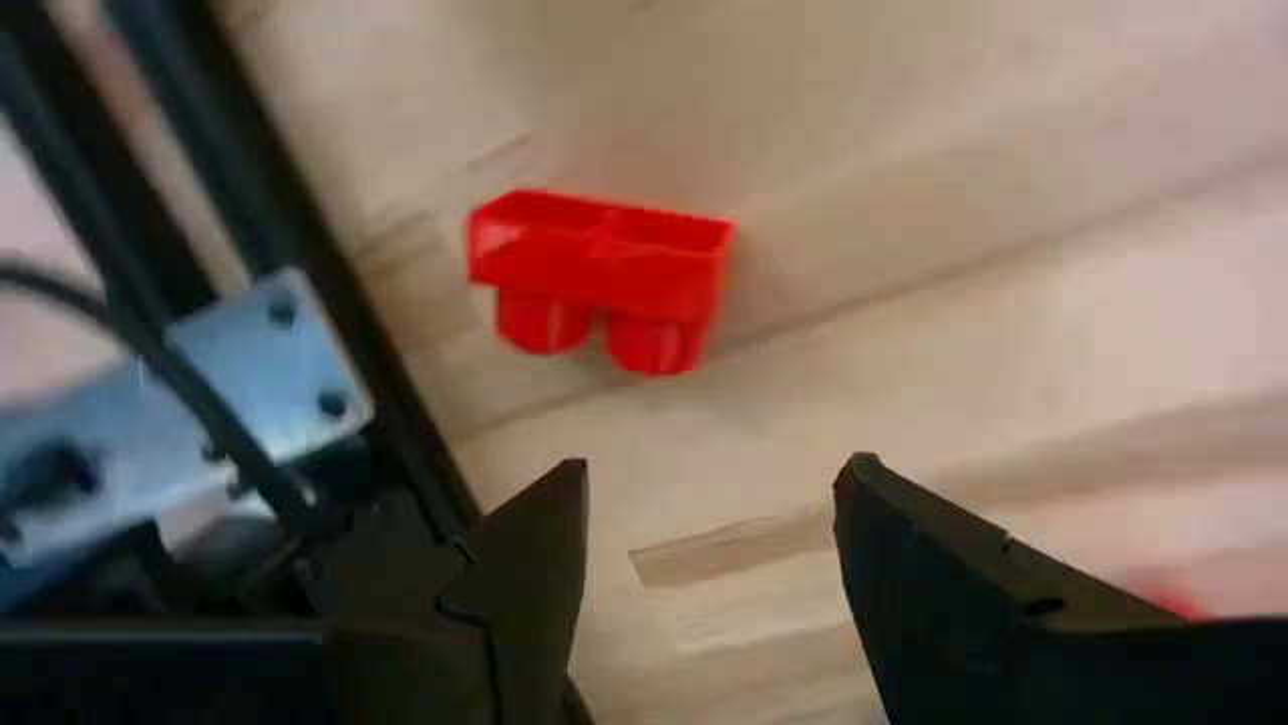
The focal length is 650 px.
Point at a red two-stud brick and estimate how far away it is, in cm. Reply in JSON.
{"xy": [600, 282], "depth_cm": 15.6}
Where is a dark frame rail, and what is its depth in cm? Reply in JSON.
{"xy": [240, 240], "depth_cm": 19.0}
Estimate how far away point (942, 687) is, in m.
0.072
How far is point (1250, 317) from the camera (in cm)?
15.7
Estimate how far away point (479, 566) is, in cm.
6.8
